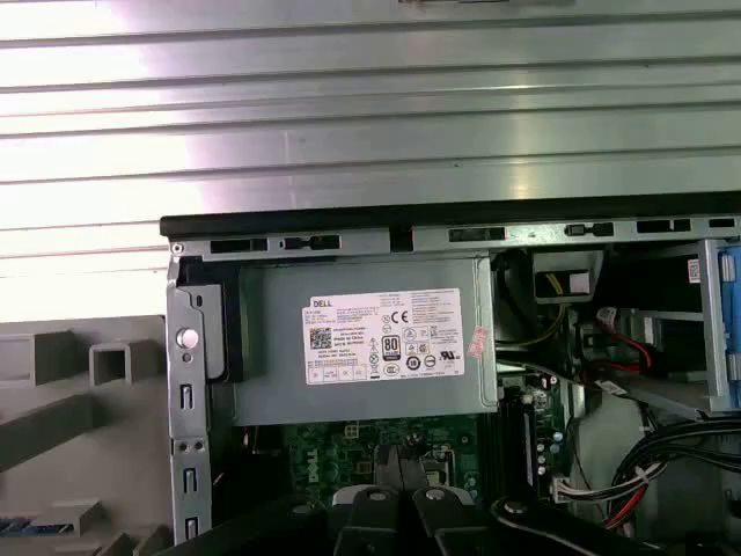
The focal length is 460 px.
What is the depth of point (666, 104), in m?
0.393
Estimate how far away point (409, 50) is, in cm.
38.9
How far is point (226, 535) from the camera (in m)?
0.088
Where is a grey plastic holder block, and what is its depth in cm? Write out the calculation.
Pixel: (35, 359)
Edge pixels: (36, 334), (39, 385)
Size in pixels = sqrt((39 - 36)**2 + (385 - 334)**2) = 51 px
Physical size ~ 3.7 cm
Depth = focal length * physical size / size in pixels = 460 * 3.7 / 51 = 33.4 cm
